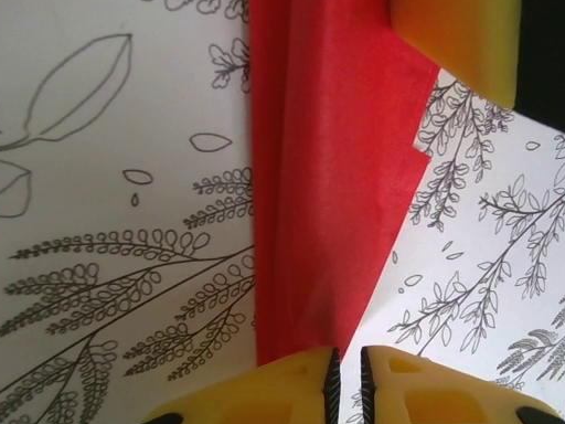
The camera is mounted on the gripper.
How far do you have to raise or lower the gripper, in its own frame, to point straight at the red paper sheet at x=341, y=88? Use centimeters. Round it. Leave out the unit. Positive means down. -6
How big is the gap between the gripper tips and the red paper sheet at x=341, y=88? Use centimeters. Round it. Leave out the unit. 6
